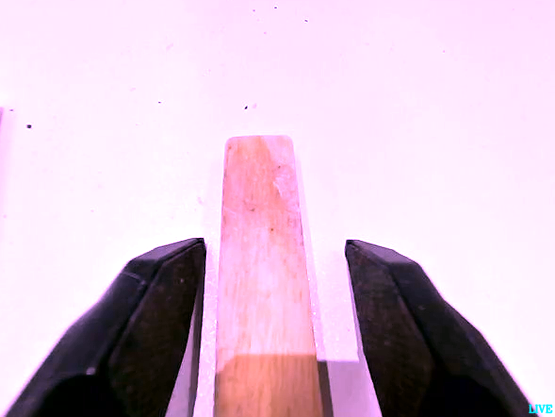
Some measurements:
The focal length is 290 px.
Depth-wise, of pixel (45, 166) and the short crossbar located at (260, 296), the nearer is the short crossbar located at (260, 296).
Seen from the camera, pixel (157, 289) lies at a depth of 6.9 cm.
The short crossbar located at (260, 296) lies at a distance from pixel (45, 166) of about 10.7 cm.
